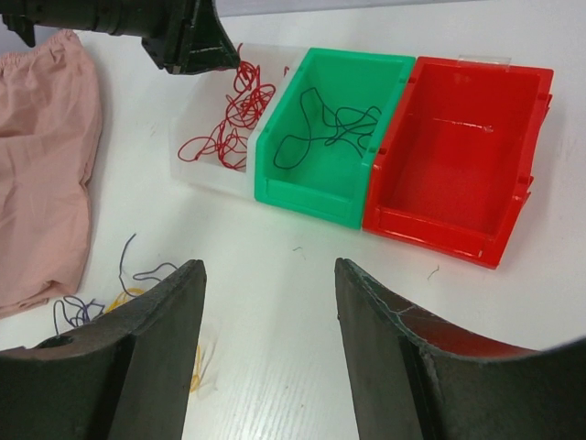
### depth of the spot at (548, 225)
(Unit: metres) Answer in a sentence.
Relative to the camera, the spot at (548, 225) sits at a depth of 0.375 meters.

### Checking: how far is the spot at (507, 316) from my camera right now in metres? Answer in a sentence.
The spot at (507, 316) appears at a camera distance of 0.345 meters.

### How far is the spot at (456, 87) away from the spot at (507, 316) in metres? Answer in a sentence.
The distance of the spot at (456, 87) from the spot at (507, 316) is about 0.226 meters.

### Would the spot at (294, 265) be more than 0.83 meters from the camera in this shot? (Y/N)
N.

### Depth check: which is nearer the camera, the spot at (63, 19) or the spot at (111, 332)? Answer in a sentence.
Weighing the spot at (63, 19) against the spot at (111, 332) for camera distance, the nearer is the spot at (111, 332).

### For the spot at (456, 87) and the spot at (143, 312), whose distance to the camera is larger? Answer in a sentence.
Between the spot at (456, 87) and the spot at (143, 312), the object deeper in the scene is the spot at (456, 87).

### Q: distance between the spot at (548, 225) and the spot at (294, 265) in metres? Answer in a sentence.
The direct distance between the spot at (548, 225) and the spot at (294, 265) works out to 0.240 meters.

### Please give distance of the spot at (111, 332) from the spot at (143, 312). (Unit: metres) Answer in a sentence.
From the spot at (111, 332) to the spot at (143, 312) it is 0.014 meters.

